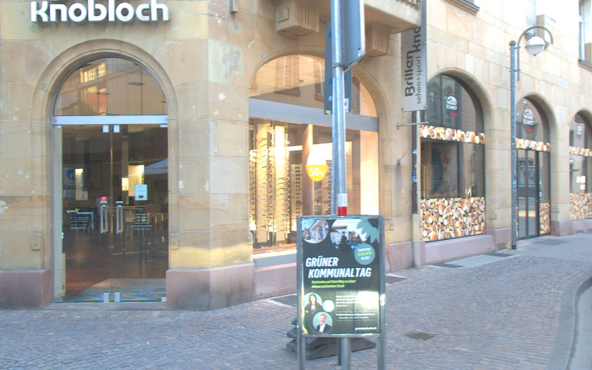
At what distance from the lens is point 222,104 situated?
21.6 feet

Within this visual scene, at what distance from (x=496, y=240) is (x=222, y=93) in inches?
317

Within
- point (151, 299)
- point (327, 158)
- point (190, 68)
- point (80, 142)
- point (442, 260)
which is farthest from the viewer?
point (80, 142)

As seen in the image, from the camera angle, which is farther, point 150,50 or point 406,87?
point 406,87

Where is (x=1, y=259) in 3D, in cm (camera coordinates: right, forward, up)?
(-361, 647, -87)

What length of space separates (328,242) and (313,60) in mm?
5197

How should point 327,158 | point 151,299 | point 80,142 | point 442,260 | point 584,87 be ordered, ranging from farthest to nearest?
point 80,142 → point 584,87 → point 442,260 → point 327,158 → point 151,299

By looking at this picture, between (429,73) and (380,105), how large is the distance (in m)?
1.56

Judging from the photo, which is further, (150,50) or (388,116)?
(388,116)

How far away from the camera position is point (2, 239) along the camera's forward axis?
642cm

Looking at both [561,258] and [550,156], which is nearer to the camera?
[561,258]

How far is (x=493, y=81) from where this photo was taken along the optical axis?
12000 millimetres

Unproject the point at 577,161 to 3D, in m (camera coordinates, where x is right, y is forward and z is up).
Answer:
(9.79, 18.37, 0.78)

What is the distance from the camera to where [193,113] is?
6415 mm

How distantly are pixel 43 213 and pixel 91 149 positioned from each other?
18043 millimetres

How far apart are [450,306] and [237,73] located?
3.90 m

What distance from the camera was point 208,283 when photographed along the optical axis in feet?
21.0

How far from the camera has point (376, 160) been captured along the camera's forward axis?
9429mm

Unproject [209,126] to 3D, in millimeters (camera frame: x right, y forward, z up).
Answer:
(-1051, 6409, 683)

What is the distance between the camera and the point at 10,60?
6431 millimetres

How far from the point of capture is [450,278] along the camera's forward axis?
8536 millimetres

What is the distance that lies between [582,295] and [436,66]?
480cm

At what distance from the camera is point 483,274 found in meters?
8.90
